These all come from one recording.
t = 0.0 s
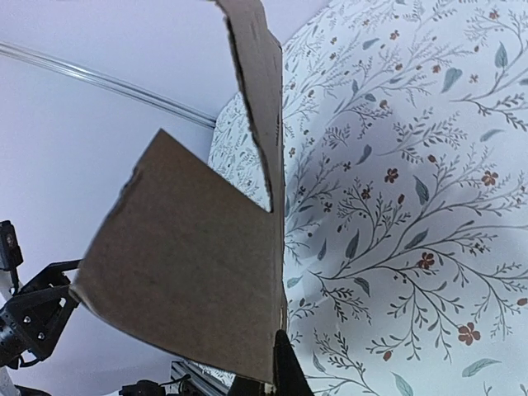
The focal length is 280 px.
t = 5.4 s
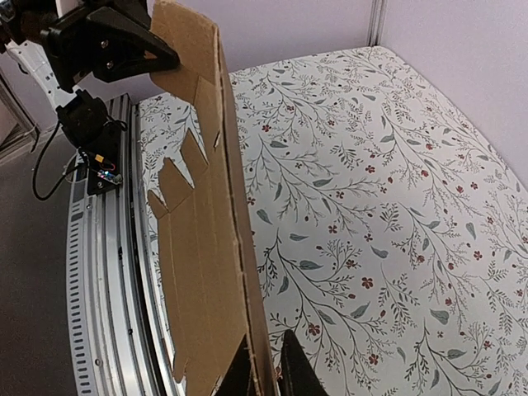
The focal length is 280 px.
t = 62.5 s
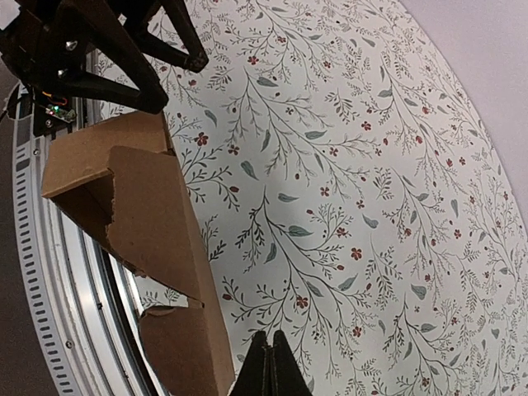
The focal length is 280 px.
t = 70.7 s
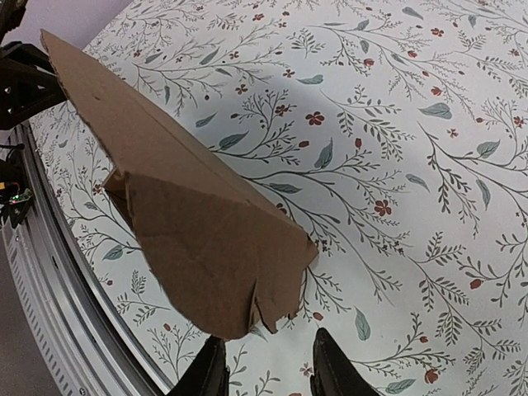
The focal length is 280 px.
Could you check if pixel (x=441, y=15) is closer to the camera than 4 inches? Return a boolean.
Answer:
False
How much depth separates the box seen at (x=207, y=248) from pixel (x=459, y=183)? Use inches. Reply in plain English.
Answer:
Pixel (x=459, y=183) is 5.4 inches farther back.
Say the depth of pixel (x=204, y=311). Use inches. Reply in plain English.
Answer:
It's 2.4 inches away.
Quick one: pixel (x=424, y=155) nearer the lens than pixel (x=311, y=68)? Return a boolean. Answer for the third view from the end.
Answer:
True
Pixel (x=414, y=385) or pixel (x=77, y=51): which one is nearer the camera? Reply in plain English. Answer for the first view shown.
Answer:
It's pixel (x=414, y=385).
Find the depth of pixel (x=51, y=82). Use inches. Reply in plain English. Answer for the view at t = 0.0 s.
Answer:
I'd estimate 24.5 inches.
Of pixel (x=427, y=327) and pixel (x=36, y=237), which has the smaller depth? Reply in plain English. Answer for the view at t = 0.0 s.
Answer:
pixel (x=427, y=327)
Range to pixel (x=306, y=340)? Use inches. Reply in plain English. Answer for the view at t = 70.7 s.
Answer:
Around 7.8 inches.
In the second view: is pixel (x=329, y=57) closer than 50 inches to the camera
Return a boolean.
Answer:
True
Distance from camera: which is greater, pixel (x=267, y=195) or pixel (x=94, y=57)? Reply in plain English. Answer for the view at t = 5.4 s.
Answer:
Pixel (x=267, y=195) is the more distant one.
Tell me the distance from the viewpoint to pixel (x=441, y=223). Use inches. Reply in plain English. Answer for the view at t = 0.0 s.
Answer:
The depth is 8.2 inches.
